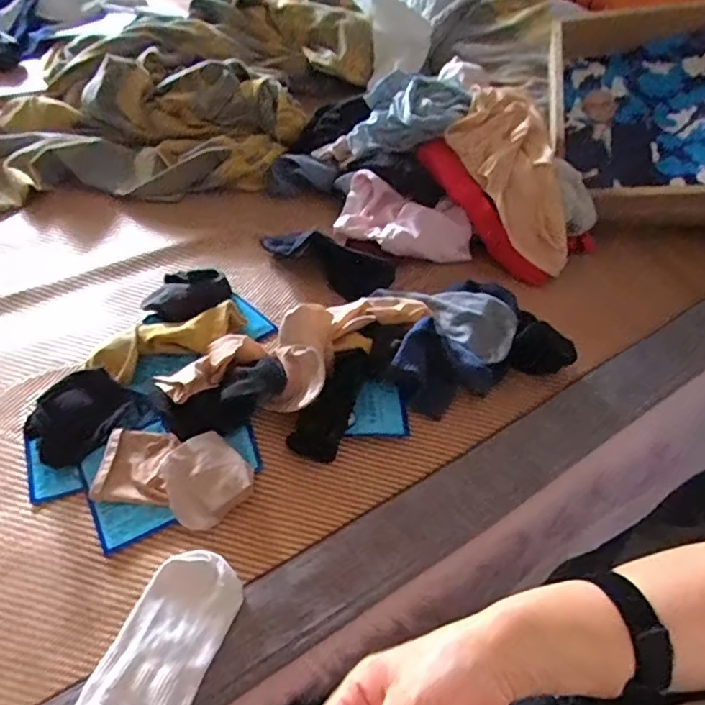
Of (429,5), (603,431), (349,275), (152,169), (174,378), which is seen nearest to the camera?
(174,378)

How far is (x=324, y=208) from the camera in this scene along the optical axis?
0.819 metres

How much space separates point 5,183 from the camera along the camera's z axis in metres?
0.784

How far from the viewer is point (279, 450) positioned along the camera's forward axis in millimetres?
548

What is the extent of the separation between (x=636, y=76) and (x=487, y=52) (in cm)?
27.1

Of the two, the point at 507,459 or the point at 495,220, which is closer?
the point at 507,459

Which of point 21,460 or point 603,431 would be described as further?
point 603,431

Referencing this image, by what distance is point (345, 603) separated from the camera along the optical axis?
1.589ft

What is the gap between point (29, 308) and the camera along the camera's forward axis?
2.132ft

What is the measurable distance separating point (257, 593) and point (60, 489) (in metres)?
0.206

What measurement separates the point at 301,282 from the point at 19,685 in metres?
0.482

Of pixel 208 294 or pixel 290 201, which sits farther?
pixel 290 201

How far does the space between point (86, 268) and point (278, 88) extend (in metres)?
0.399

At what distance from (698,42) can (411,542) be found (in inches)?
35.45

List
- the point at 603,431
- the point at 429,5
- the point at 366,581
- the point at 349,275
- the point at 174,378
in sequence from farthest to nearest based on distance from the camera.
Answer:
the point at 429,5 → the point at 349,275 → the point at 603,431 → the point at 174,378 → the point at 366,581

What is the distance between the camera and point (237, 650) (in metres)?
0.447

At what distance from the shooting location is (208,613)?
461 mm

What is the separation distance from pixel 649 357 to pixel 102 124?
0.828 m

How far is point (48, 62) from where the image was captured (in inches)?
38.92

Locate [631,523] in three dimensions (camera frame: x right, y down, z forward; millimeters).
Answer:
(368, 225, 748)

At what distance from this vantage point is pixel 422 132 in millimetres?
741

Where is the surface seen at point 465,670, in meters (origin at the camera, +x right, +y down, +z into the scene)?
(0.065, 0.182, 0.325)

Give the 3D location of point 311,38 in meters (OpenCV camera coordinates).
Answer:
(-0.076, -0.588, 1.062)
